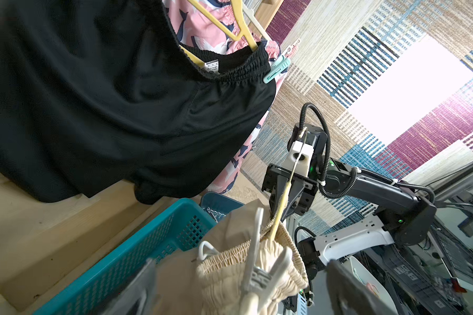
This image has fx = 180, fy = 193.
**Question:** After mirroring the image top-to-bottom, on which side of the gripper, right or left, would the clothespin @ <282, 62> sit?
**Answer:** Right.

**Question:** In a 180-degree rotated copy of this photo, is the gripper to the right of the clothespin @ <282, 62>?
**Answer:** Yes.

